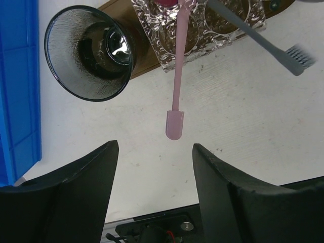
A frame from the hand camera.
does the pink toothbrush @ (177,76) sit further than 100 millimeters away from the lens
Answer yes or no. yes
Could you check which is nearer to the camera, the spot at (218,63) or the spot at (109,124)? The spot at (218,63) is nearer the lens.
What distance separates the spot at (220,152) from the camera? That's 361 millimeters.
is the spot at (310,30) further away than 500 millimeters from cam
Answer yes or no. no
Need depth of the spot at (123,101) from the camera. Its depth is about 341 millimeters.
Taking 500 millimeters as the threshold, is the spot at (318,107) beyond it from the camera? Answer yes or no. no
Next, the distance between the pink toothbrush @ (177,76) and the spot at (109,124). The distance is about 215 millimeters.
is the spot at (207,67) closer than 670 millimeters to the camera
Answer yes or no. yes
